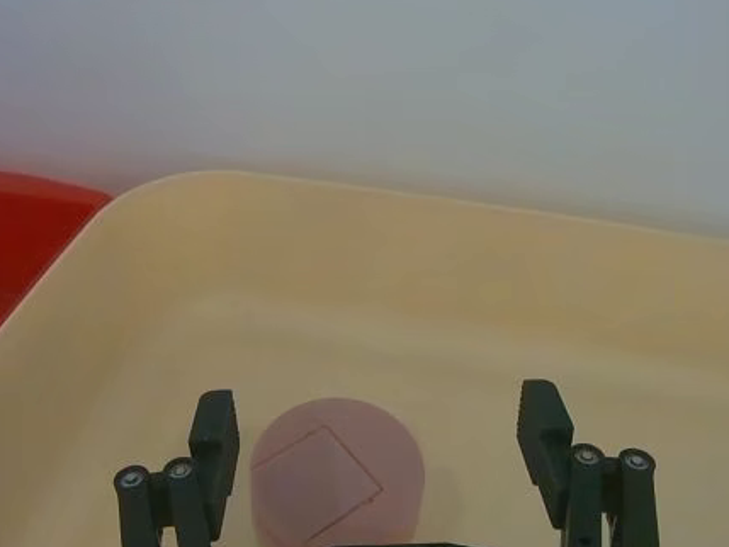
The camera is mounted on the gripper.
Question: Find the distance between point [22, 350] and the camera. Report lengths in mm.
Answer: Depth: 230 millimeters.

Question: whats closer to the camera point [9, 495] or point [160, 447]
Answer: Point [9, 495], I think.

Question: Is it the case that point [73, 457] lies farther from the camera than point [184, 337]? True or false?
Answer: False

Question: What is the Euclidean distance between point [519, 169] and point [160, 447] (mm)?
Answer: roughly 196 millimeters

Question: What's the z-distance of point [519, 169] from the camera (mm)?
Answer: The camera is 296 millimeters from point [519, 169].

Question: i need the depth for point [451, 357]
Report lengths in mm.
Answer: About 325 millimeters.

